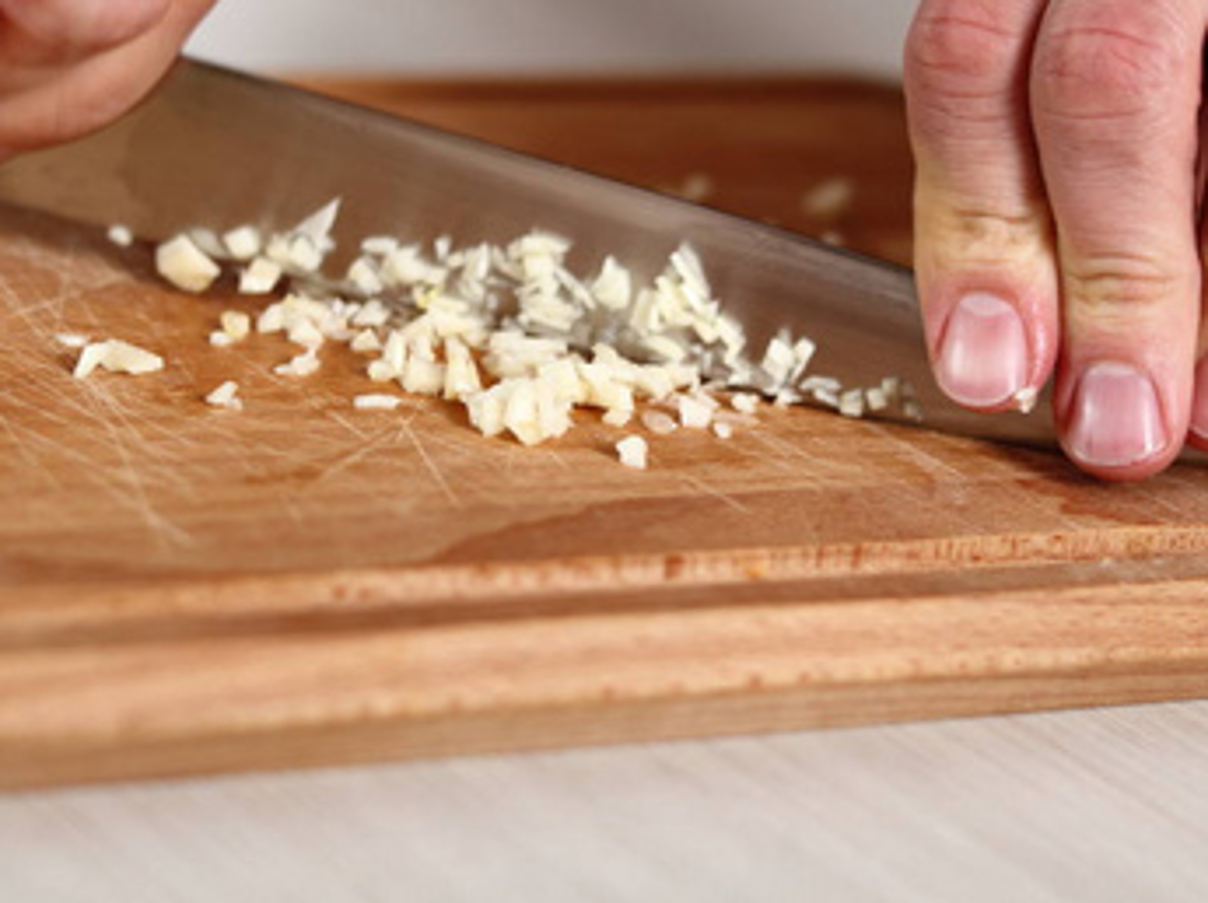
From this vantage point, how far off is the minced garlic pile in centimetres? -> 38
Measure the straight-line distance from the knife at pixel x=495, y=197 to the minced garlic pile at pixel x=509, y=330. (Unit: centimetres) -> 2
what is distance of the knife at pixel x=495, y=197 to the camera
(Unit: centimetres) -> 38
